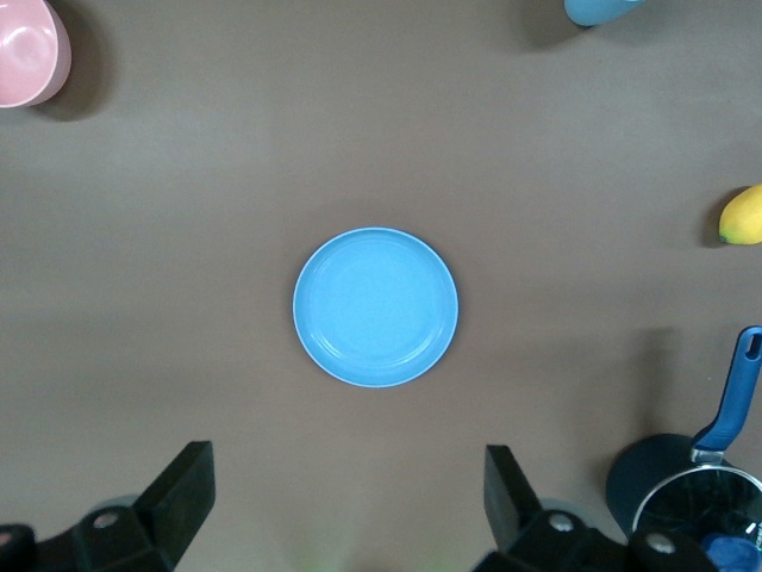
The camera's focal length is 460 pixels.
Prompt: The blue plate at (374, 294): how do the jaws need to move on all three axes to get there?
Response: right 0.3 centimetres, up 0.4 centimetres, forward 41.0 centimetres

